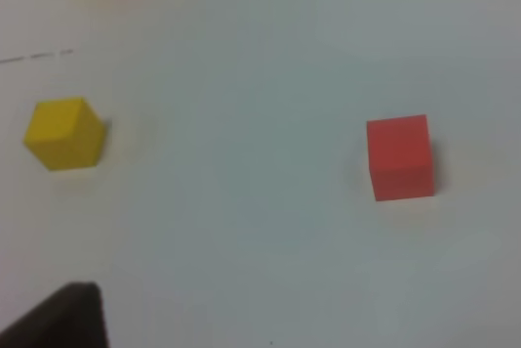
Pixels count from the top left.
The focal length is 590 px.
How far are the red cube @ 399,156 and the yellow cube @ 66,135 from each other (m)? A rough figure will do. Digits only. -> 0.22
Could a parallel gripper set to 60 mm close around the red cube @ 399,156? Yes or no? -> yes
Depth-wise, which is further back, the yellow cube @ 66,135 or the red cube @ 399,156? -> yellow cube
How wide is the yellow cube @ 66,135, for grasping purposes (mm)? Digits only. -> 57
